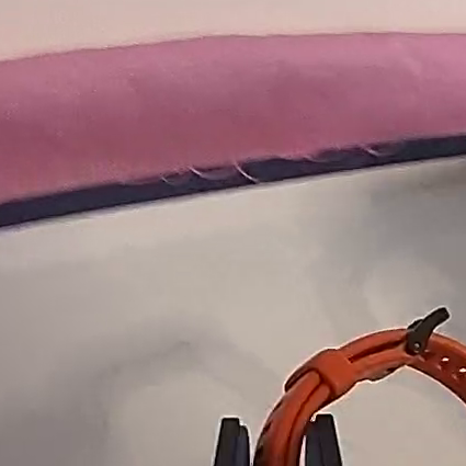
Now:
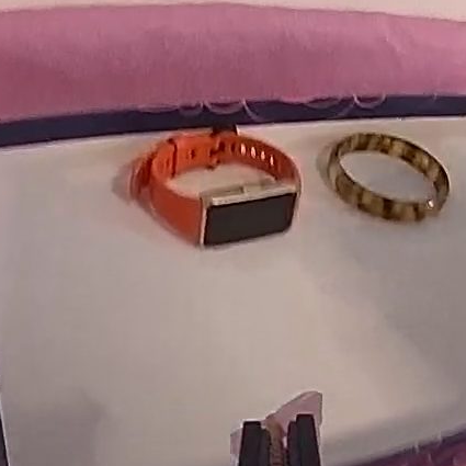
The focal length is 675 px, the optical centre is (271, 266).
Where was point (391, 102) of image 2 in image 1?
[407, 146]
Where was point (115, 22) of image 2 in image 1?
[95, 68]
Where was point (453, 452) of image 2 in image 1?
out of view
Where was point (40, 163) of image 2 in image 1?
[12, 250]
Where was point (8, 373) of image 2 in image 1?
out of view
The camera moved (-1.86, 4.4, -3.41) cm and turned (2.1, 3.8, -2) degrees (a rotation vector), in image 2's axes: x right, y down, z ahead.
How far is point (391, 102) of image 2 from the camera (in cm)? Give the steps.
Match in image 1: (407, 146)
Lens distortion: too large to triangulate
Depth ≈ 34.3 cm
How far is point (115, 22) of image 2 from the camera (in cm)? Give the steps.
Match in image 1: (95, 68)
Lens distortion: too large to triangulate
Depth ≈ 34.2 cm
